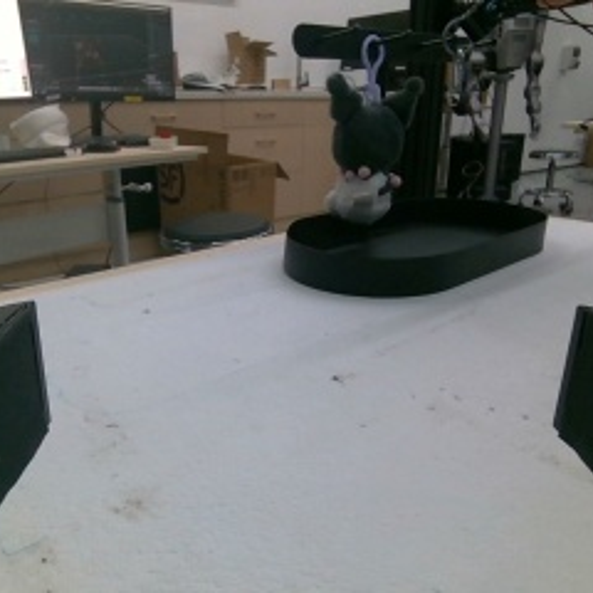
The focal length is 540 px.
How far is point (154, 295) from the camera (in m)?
0.412
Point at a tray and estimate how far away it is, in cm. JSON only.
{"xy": [475, 248], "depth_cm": 42.1}
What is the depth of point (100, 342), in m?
0.333
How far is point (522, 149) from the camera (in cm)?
389.4
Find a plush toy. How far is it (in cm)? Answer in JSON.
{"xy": [371, 122], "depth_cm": 48.4}
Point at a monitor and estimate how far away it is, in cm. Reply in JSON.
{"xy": [100, 43], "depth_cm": 181.1}
